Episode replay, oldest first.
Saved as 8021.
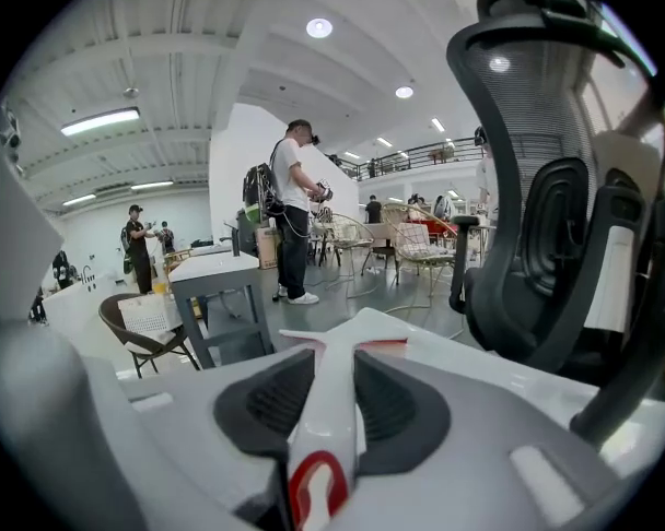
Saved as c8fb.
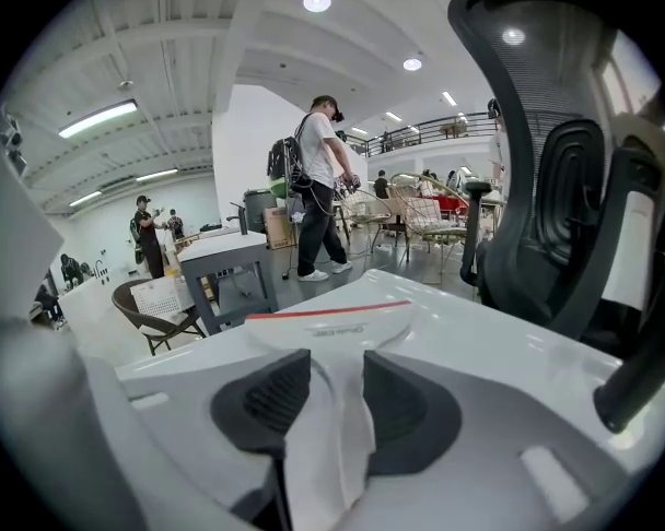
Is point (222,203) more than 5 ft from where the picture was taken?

Yes

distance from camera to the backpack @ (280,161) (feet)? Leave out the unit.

3

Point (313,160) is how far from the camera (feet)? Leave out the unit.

3

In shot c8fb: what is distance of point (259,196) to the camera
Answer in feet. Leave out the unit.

8

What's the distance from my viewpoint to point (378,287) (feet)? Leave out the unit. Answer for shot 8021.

6

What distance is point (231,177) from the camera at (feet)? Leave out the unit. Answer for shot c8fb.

7

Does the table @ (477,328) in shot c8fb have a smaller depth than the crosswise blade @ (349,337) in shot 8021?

Yes

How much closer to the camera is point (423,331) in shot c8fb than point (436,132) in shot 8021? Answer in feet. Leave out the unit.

13

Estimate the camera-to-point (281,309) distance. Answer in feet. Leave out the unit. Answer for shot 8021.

4

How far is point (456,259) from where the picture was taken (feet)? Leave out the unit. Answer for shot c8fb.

6

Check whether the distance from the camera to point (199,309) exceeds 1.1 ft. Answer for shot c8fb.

Yes

